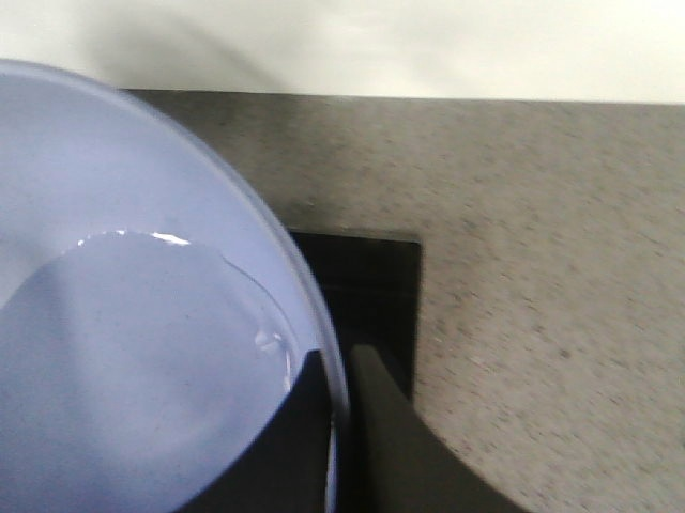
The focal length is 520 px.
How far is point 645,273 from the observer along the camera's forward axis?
32.8 cm

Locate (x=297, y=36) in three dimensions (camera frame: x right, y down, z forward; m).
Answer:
(-0.032, -0.134, 0.338)

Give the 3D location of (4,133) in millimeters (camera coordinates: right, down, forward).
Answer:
(-83, -27, 128)

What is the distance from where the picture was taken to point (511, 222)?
0.348 m

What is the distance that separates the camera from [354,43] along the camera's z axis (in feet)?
1.121

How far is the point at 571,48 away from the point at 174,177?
0.983ft

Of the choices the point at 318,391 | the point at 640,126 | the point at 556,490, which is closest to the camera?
the point at 318,391

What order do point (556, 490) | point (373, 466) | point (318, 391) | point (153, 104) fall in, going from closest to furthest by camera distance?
point (373, 466) < point (318, 391) < point (556, 490) < point (153, 104)

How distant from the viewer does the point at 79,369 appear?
152mm

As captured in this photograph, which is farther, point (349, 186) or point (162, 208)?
point (349, 186)

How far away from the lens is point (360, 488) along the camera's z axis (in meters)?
0.089

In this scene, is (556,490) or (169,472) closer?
(169,472)

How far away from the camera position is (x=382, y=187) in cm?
36.8

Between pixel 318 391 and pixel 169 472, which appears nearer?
pixel 318 391

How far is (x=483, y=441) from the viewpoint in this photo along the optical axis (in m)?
0.311

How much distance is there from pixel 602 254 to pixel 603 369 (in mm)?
72

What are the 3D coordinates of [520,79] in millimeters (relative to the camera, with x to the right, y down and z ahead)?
(122, -116, 369)

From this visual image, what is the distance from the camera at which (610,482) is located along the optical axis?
0.956 ft

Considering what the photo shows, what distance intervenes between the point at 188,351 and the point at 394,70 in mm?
279

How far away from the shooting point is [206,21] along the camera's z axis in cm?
32.8

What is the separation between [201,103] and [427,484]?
388 mm

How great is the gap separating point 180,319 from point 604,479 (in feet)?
0.859

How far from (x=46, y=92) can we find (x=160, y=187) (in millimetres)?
33
